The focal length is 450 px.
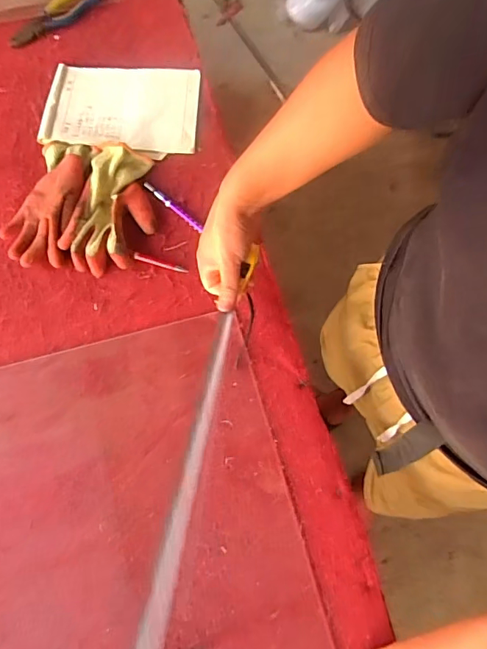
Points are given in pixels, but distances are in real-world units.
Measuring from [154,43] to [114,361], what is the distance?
0.63 m

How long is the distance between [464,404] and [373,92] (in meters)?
0.28

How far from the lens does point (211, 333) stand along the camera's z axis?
2.267 feet

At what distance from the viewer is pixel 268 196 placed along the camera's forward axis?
554mm

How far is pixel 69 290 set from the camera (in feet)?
2.32

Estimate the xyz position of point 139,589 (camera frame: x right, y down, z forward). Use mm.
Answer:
(-134, 342, 573)

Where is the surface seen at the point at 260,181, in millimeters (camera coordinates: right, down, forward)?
(20, -167, 539)

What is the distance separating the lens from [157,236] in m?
0.74

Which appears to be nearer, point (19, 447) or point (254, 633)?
point (254, 633)

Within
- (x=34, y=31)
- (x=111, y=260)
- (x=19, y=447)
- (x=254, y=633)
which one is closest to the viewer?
(x=254, y=633)

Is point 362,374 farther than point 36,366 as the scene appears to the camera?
Yes

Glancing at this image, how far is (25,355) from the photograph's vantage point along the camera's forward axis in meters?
0.67

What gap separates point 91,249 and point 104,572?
1.510 ft

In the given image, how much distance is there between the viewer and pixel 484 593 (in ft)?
4.46

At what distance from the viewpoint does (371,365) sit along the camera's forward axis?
0.73m

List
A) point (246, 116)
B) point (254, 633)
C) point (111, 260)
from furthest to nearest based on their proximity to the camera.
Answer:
1. point (246, 116)
2. point (111, 260)
3. point (254, 633)

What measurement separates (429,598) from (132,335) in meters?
1.26

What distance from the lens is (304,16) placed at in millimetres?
2097

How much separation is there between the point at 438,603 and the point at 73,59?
166.1 centimetres

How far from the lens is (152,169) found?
0.78 metres

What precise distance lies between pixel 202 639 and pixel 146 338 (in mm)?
409

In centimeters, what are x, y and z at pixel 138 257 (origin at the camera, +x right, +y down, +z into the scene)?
(-16.6, -10.5, 71.8)

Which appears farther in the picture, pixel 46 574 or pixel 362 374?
pixel 362 374
